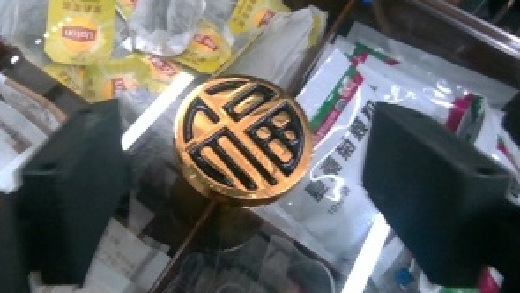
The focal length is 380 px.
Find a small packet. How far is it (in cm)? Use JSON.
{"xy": [78, 34], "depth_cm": 16.5}
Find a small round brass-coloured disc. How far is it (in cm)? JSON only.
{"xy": [242, 136], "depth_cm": 8.9}
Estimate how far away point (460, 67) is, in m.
0.176
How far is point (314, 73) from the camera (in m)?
0.144
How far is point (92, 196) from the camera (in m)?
0.078
